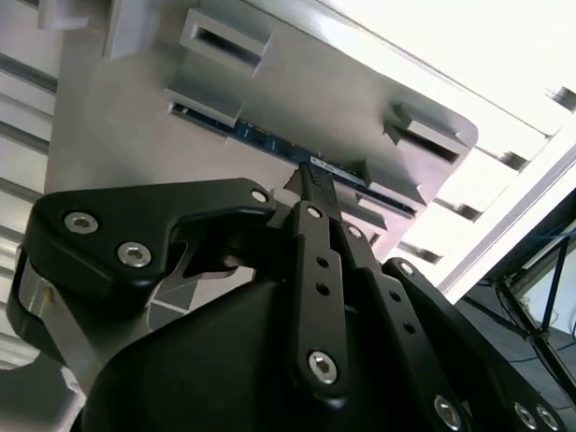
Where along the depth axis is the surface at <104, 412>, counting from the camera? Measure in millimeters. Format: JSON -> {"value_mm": 52}
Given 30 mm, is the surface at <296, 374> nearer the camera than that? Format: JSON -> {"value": false}
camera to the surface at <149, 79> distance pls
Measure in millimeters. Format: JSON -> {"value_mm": 188}
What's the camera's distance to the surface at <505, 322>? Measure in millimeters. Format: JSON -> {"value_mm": 1028}
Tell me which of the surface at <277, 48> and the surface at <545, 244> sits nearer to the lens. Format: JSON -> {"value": "surface at <277, 48>"}
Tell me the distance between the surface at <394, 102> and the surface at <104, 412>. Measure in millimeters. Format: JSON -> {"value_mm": 184}
